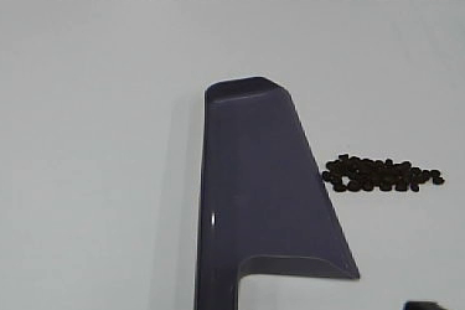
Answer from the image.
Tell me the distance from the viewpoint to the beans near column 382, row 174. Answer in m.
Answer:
0.504
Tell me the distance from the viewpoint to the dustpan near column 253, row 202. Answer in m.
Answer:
0.474
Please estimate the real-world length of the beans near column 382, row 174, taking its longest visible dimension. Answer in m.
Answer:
0.096
